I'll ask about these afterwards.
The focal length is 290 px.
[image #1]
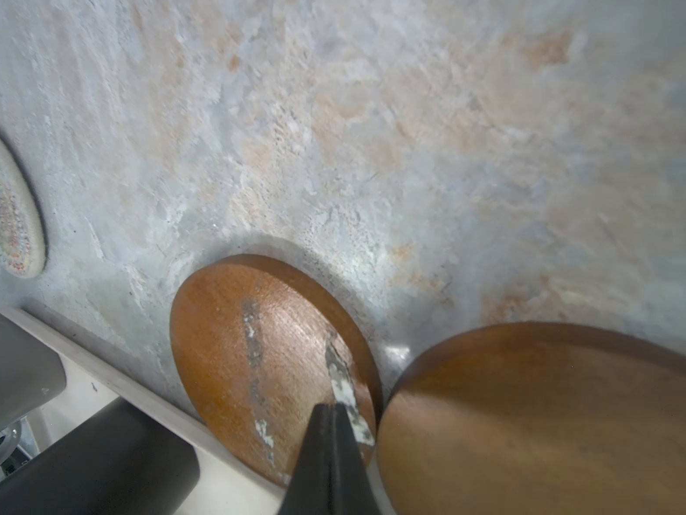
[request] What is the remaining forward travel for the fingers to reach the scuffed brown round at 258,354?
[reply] 1.2 inches
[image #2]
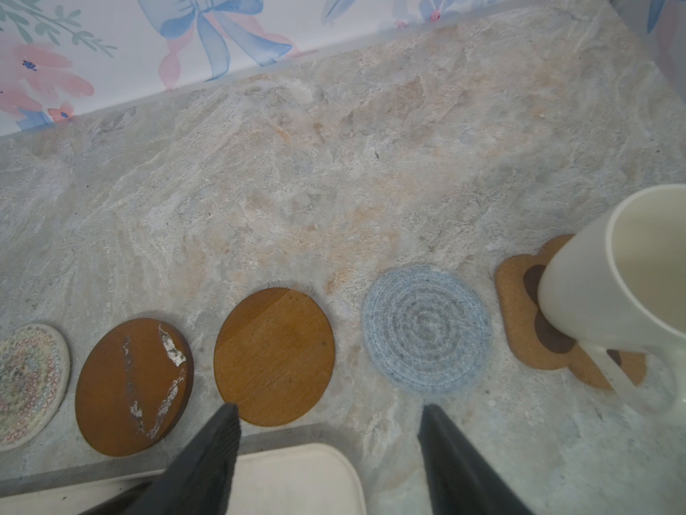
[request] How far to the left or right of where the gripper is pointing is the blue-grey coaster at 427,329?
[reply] 3.4 inches right
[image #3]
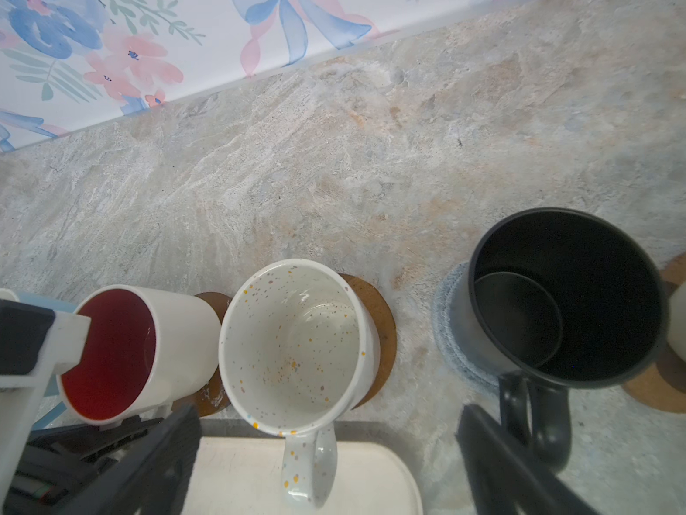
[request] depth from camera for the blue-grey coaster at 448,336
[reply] 9.2 inches
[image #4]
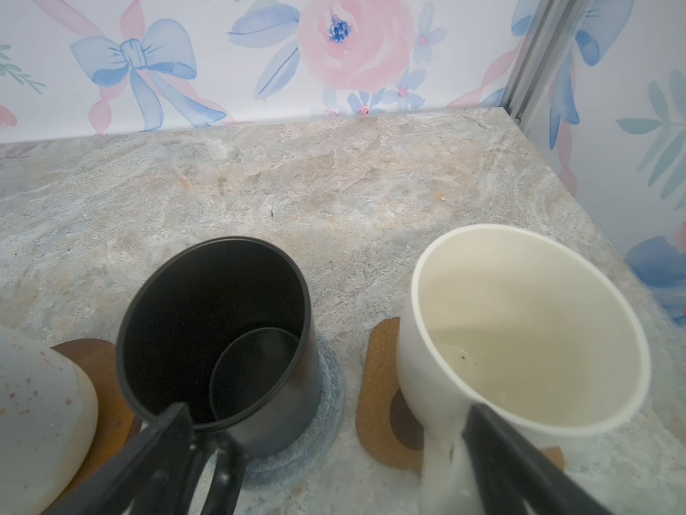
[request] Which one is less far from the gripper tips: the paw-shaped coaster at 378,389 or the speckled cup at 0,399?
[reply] the paw-shaped coaster
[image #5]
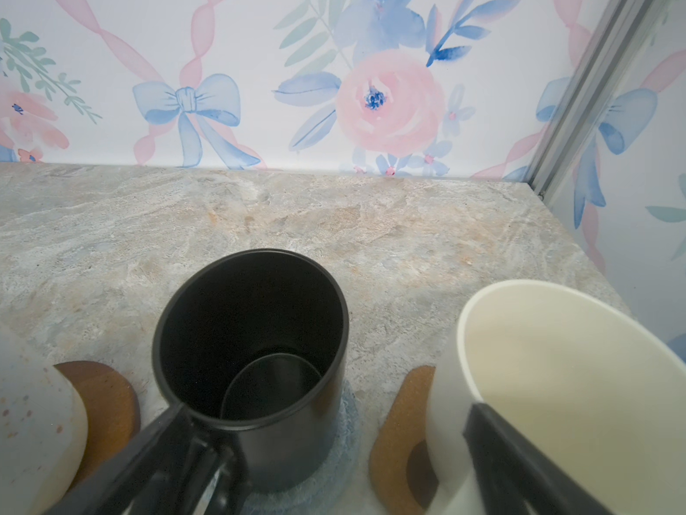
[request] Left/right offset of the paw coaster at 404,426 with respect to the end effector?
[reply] 2.0 inches right
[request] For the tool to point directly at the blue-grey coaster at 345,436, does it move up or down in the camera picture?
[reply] down
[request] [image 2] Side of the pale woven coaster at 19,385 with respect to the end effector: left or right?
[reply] left
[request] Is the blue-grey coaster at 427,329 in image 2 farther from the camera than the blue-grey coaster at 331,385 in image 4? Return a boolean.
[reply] true
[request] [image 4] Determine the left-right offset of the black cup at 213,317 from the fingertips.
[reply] 2.6 inches left
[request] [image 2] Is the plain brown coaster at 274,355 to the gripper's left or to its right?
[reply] left
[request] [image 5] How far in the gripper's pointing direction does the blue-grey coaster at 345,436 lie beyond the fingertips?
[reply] 2.1 inches
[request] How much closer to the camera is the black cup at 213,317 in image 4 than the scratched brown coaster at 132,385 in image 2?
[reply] 3.6 inches
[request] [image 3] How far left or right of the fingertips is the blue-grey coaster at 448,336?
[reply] 3.8 inches right
